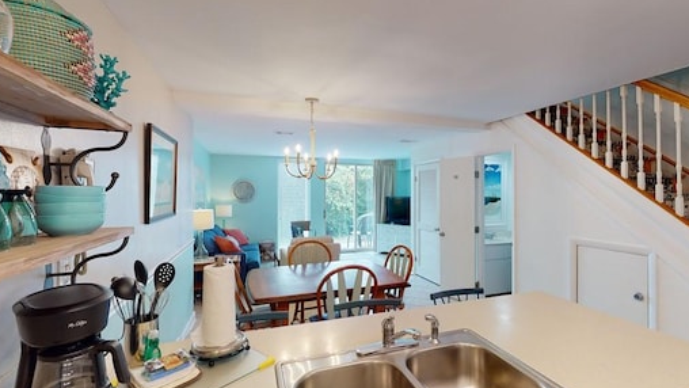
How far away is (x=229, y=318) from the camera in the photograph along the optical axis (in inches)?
47.0

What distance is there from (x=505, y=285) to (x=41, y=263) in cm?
494

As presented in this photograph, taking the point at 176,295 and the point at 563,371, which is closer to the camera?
the point at 563,371

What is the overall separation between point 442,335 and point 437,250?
4028mm

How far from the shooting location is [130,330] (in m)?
1.08

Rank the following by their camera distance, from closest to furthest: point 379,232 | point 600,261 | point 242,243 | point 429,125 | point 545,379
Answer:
point 545,379
point 600,261
point 429,125
point 242,243
point 379,232

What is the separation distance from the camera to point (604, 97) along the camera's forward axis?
341 cm

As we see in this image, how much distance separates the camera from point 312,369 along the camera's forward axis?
1122 mm

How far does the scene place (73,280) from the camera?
1.11m

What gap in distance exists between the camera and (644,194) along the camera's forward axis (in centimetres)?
240

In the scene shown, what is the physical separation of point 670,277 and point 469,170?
234 cm

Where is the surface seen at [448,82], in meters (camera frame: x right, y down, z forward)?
(0.79, -0.84, 2.55)

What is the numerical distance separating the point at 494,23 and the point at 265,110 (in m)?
2.09

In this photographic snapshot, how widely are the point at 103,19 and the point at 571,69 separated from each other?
2.64 meters

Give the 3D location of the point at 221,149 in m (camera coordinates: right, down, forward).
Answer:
(-2.17, -0.79, 6.44)

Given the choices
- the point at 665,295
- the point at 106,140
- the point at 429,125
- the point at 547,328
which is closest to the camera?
the point at 547,328

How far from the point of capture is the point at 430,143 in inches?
209

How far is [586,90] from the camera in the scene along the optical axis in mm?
2591

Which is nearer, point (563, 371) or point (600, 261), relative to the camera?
point (563, 371)

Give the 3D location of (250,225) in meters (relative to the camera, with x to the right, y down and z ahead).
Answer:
(-1.89, 0.65, 7.32)

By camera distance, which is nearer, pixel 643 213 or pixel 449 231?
pixel 643 213

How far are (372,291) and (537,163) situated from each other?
7.06 ft

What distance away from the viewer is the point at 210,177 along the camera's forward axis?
718 cm
